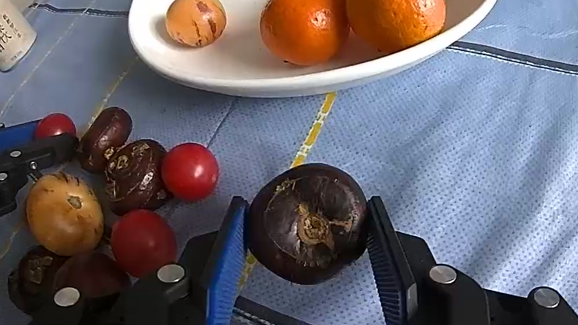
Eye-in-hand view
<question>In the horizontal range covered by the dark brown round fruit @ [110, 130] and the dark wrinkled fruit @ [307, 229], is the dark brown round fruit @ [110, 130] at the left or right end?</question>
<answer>Left</answer>
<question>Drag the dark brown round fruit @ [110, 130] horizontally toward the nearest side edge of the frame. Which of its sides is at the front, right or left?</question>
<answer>Left</answer>
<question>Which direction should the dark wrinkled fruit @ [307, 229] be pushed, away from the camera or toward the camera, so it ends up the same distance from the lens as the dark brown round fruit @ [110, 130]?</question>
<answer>Away from the camera</answer>
